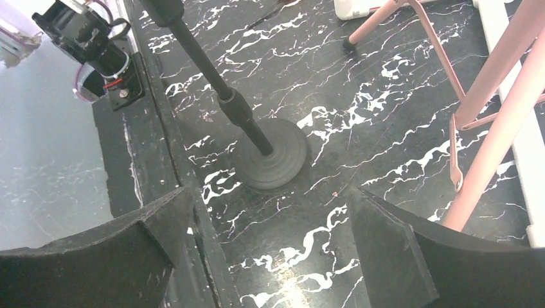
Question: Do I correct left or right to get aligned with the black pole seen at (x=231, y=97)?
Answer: Left

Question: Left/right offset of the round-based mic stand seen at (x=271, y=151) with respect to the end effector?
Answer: Right: 0.002m

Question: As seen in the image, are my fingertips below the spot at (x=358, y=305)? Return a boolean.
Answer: False

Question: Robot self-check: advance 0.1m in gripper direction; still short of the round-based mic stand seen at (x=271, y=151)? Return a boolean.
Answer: True

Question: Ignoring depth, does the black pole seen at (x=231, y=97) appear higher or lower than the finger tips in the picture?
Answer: Higher

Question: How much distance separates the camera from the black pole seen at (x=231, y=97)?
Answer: 0.259m

